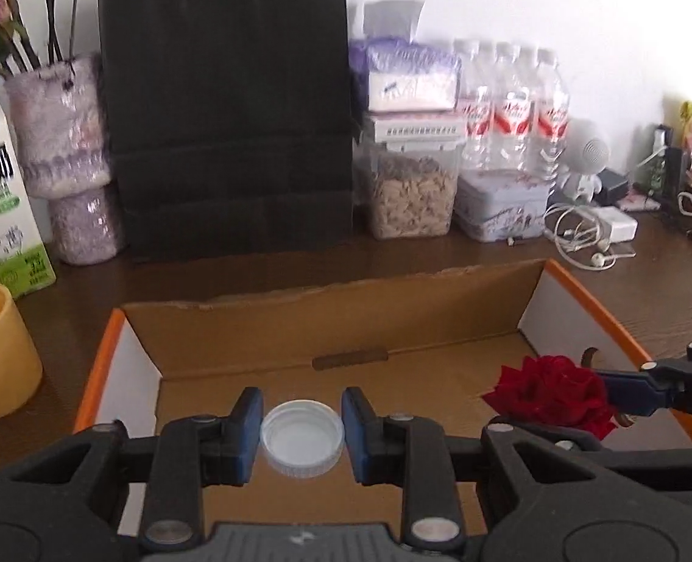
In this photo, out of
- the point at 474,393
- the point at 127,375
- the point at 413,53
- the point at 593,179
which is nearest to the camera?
the point at 127,375

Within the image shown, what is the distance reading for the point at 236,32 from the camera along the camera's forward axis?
38.9cm

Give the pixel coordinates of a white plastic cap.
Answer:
[303,437]

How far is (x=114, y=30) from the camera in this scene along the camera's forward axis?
0.361 meters

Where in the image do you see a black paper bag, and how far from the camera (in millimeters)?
(227, 105), 423 millimeters

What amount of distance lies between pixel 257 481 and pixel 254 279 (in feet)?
0.791

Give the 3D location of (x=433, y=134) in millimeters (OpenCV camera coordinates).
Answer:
(88, -143, 428)

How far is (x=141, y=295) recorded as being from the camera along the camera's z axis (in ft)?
1.396

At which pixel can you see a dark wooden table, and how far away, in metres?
(672, 277), 0.451 metres

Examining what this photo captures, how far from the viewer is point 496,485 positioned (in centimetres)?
8.1

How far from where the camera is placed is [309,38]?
39.7 cm

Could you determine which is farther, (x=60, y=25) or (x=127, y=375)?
(x=60, y=25)

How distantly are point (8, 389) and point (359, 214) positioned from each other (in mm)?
418

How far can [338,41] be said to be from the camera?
0.398 metres

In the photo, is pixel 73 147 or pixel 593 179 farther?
pixel 593 179

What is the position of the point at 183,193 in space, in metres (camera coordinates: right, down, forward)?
(-0.172, -0.094, 0.458)

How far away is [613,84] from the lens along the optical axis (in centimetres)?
57.8

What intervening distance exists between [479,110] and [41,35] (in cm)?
53.6

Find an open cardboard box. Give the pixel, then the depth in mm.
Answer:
(428, 300), 333 mm

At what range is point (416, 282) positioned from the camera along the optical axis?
323mm

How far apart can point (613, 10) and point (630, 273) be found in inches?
16.09
